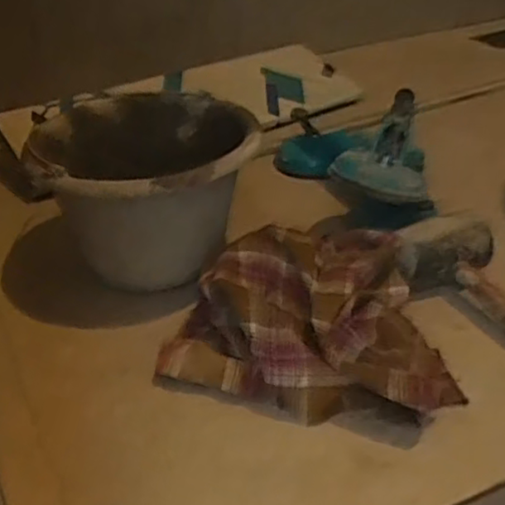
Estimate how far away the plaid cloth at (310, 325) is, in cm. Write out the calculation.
Endpoints: (154, 379), (466, 397)
Physical span ≈ 30.6 cm
Span in pixels = √((466 − 154)² + (397 − 379)²) = 313 px
Focal length ≈ 660 px
Depth = focal length × physical span / span in pixels = 660 × 30.6 / 313 = 64.5 cm
